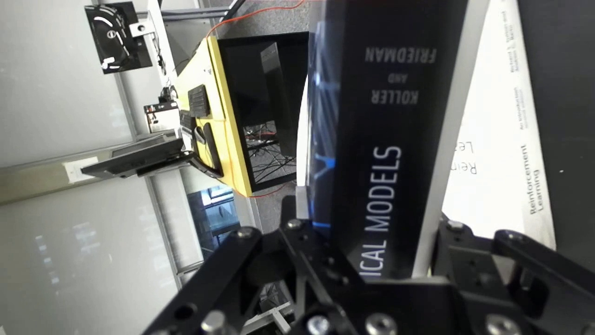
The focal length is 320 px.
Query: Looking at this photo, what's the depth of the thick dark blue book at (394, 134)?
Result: 0.10 m.
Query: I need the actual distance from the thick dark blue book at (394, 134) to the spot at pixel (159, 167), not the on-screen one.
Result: 1.42 m.
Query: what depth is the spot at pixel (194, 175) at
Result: 3.88 m.
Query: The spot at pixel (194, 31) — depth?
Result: 2.90 m.
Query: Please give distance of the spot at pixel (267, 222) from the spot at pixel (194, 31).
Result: 2.11 m.
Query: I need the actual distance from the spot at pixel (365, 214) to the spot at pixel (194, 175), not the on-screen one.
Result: 3.96 m.
